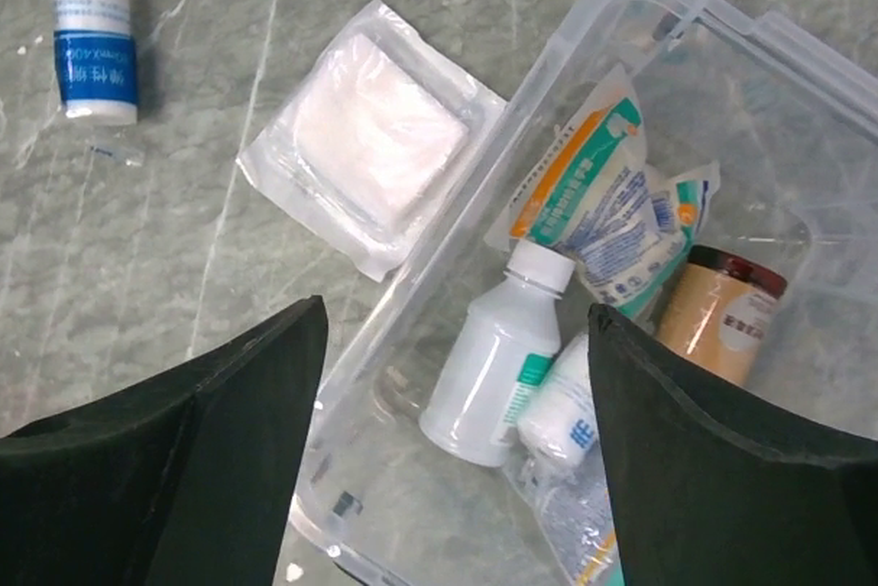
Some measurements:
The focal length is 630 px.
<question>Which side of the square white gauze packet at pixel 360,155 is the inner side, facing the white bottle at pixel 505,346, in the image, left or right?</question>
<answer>right</answer>
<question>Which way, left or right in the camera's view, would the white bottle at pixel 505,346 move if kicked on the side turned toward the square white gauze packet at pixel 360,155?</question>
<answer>right</answer>
